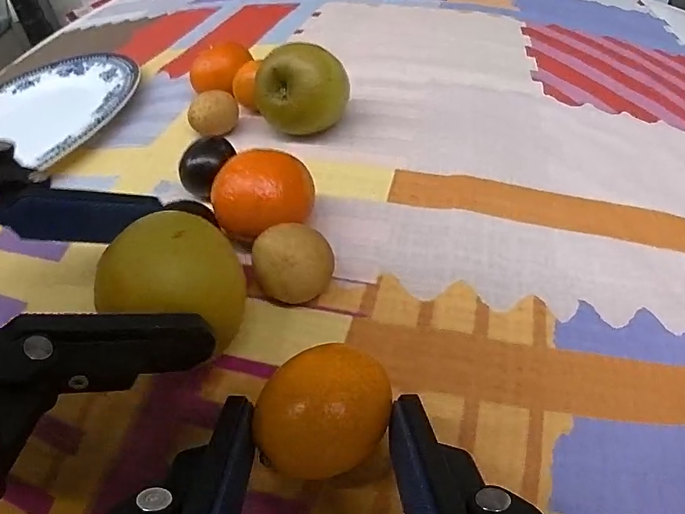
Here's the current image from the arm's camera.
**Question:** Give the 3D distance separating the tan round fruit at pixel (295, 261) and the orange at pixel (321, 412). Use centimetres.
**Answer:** 6.4 centimetres

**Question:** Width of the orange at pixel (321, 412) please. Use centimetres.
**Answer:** 3.1 centimetres

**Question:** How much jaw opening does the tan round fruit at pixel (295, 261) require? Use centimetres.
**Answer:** 2.8 centimetres

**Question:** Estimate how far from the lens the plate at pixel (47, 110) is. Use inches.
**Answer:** 12.2 inches

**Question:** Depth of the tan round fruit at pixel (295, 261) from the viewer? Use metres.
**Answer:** 0.159 metres

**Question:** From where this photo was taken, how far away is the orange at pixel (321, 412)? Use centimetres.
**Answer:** 10.7 centimetres

